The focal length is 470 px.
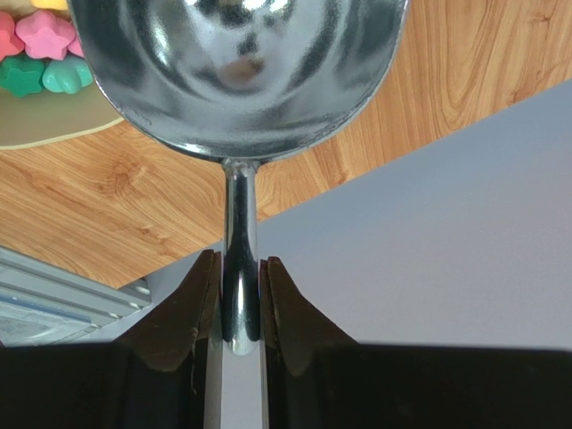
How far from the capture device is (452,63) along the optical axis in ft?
1.15

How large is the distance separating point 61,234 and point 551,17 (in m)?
0.40

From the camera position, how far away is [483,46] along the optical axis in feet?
1.14

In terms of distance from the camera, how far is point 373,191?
51.0 centimetres

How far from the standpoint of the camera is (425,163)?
50.4 centimetres

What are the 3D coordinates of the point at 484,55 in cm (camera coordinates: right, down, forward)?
(14.4, -11.7, 35.6)

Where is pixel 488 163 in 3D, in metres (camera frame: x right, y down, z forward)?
(0.202, -0.052, 0.492)

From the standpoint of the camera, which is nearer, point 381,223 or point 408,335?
point 408,335

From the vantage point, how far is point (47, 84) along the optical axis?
214 millimetres

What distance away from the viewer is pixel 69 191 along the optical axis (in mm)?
319

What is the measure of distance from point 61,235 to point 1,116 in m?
0.17

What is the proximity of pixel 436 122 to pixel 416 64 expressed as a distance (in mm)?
92

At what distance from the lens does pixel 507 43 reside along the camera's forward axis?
0.35 meters

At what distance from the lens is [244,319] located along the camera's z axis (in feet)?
0.38

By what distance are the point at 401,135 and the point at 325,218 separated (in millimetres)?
136

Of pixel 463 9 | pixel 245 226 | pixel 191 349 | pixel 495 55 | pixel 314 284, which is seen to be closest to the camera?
pixel 191 349

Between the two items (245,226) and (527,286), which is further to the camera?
(527,286)
